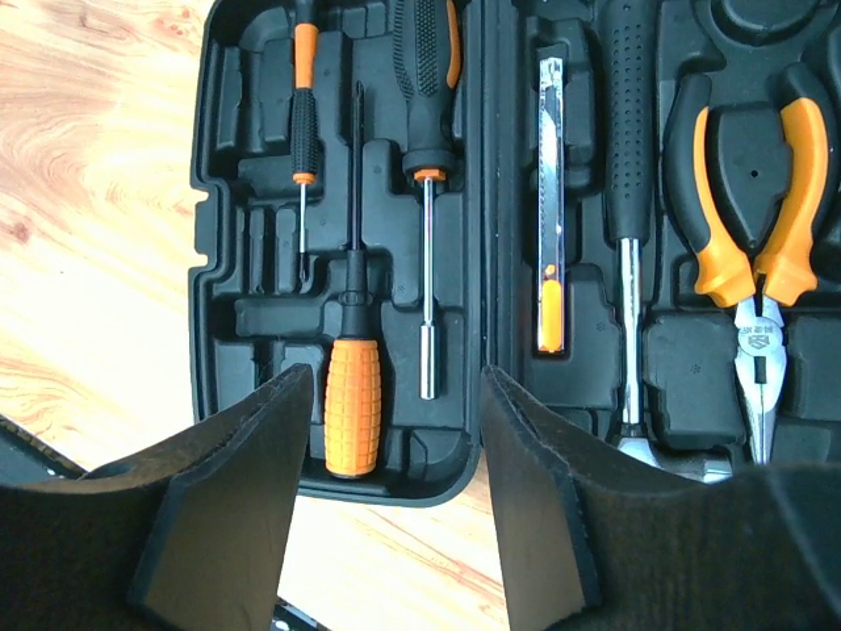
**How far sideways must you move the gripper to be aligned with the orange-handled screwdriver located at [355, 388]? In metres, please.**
It's 0.021 m to the left.

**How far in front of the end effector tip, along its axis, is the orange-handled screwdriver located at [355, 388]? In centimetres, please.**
Looks like 4.1 cm.

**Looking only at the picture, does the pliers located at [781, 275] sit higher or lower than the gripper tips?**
In the picture, the pliers located at [781, 275] appears higher than the gripper tips.

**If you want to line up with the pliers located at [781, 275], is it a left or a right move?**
Right, as far as I can tell.

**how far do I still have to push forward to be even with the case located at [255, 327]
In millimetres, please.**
About 87 mm, forward only.

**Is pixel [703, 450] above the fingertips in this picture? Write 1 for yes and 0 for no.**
0.

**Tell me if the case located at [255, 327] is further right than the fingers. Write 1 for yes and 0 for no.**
0

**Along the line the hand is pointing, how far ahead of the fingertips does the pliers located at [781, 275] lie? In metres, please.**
The pliers located at [781, 275] is 0.053 m ahead.

